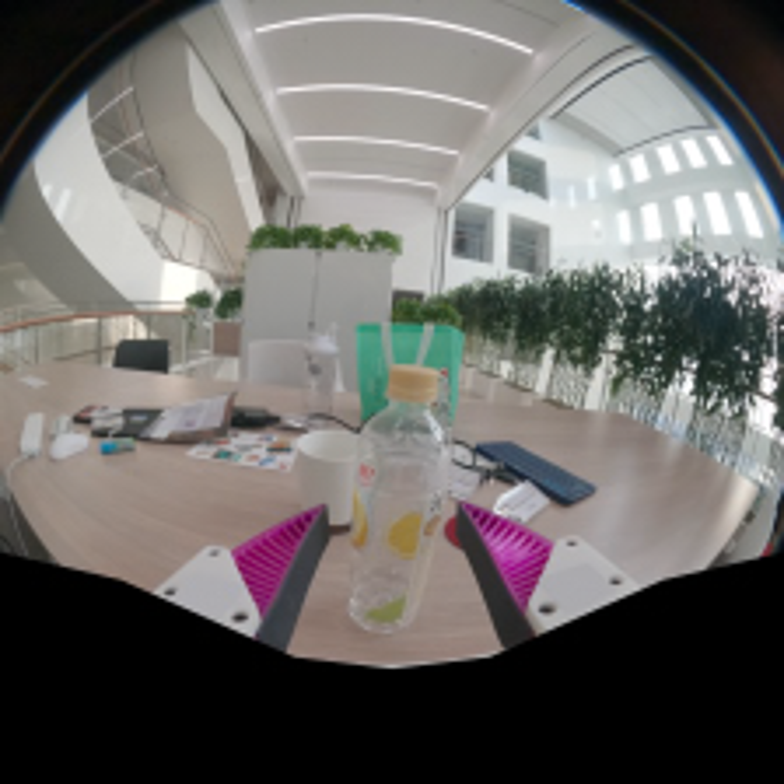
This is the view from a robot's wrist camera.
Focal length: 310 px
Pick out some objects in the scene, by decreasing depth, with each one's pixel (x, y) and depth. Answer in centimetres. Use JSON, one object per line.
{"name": "green potted plant", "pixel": [495, 299], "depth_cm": 420.9}
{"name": "green potted plant", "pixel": [435, 309], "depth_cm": 314.0}
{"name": "green potted plant", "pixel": [404, 309], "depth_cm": 312.1}
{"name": "green potted plant", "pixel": [376, 239], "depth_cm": 305.4}
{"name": "green potted plant", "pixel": [229, 306], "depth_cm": 305.2}
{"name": "green potted plant", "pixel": [344, 236], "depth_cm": 297.1}
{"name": "green potted plant", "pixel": [197, 309], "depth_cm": 293.1}
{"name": "green potted plant", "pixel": [313, 236], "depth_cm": 292.6}
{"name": "green potted plant", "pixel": [271, 236], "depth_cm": 281.7}
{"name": "black chair", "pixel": [134, 355], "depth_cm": 130.4}
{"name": "white chair", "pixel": [271, 362], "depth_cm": 113.1}
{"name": "green bag", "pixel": [386, 344], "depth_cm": 71.5}
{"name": "clear plastic bottle", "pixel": [323, 355], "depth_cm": 69.2}
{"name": "sticker sheet", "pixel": [274, 453], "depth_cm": 53.3}
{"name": "dark blue keyboard", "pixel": [565, 488], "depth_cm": 45.7}
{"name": "white cup", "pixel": [316, 488], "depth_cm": 32.3}
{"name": "clear plastic bottle", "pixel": [400, 488], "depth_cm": 17.2}

